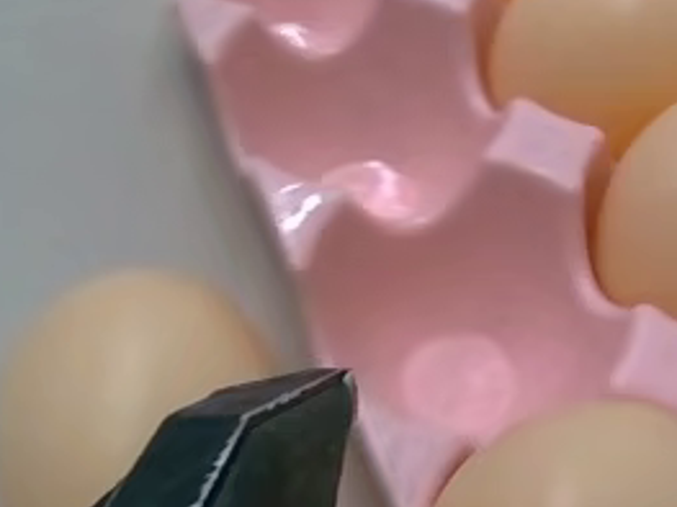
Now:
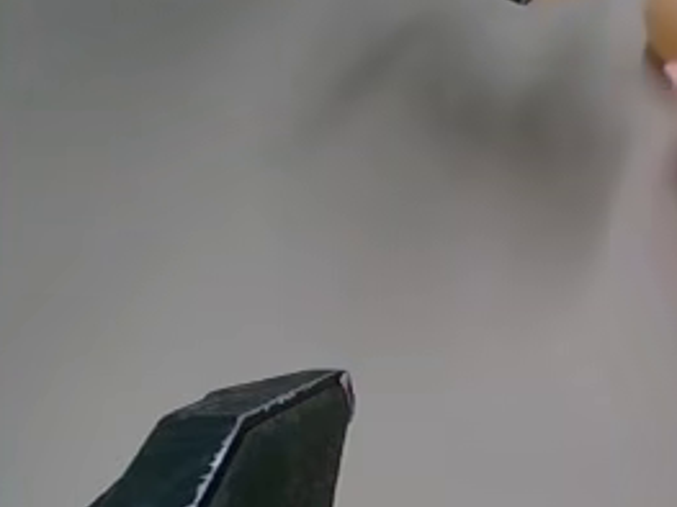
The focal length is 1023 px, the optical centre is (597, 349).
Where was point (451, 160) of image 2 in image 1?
out of view
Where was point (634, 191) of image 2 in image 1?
[99, 100]
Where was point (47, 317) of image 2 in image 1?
out of view
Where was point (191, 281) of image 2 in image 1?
out of view
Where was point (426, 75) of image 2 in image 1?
out of view
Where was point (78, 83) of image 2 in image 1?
out of view
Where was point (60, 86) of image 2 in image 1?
out of view
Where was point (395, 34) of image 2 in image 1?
out of view
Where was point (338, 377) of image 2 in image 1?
on the gripper
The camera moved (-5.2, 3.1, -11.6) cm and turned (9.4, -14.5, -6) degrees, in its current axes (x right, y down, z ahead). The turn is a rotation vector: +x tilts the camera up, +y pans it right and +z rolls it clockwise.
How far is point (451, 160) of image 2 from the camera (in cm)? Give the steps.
In image 1: out of view, so can't triangulate
Depth by eye ≈ 33.1 cm
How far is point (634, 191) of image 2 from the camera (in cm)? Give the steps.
In image 1: (99, 100)
Lens distortion: small
Corrected for the turn = (99, 100) rotated by (-9.4, 14.5, 6) degrees = (415, 253)
Parallax in x = 415 - 634 = -219 px
Pixels from centre = 415 - 597 = -182 px
Depth = (focal length · move right - pixels from centre · move ahead) / parallax = (1023 · (-5.2) - (-182) · (-11.6)) / (-219) = (-5319.6 - 2111.2) / (-219) = -7430.8 / (-219) = 33.9 cm
